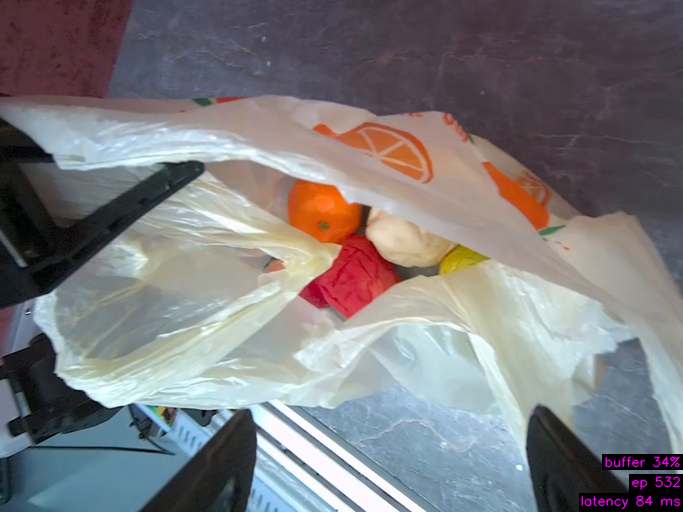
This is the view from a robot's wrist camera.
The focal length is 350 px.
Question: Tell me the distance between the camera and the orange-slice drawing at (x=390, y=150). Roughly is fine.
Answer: Approximately 6 inches.

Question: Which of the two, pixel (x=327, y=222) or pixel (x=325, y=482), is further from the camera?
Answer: Pixel (x=325, y=482) is more distant.

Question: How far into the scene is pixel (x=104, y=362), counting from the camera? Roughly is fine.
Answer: Looks like 7 inches.

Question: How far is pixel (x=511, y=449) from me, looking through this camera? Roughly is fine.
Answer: Its depth is about 12 inches.

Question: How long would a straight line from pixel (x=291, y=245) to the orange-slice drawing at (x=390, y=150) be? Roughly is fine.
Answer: Close to 3 inches.

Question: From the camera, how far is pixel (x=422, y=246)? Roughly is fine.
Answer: 10 inches from the camera.

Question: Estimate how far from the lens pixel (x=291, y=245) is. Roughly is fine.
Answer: Its depth is about 7 inches.

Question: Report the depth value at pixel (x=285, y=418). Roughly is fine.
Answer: Around 16 inches.

